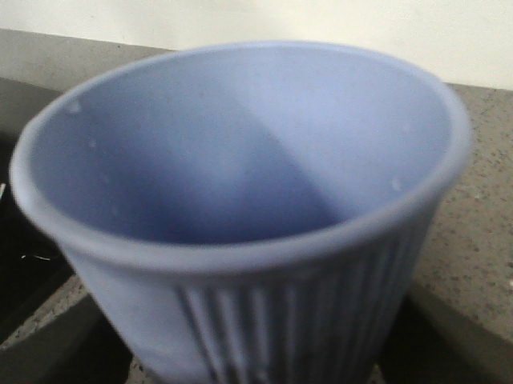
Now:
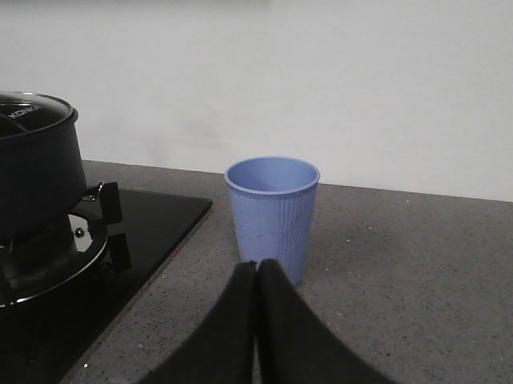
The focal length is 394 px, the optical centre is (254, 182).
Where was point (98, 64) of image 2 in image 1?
out of view
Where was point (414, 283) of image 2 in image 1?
out of view
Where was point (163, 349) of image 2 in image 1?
out of view
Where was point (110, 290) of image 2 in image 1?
out of view
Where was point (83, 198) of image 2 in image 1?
out of view
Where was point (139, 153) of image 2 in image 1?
[135, 38]
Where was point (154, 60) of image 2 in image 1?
out of view
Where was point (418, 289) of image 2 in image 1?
out of view
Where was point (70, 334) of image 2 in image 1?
out of view
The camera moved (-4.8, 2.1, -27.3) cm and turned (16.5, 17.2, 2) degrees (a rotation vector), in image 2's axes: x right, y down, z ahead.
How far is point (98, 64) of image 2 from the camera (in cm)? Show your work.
Match in image 1: out of view, so can't triangulate
Depth by eye ≈ 58.3 cm
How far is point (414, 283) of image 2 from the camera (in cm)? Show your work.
Match in image 1: out of view, so can't triangulate
Depth by eye ≈ 37.5 cm
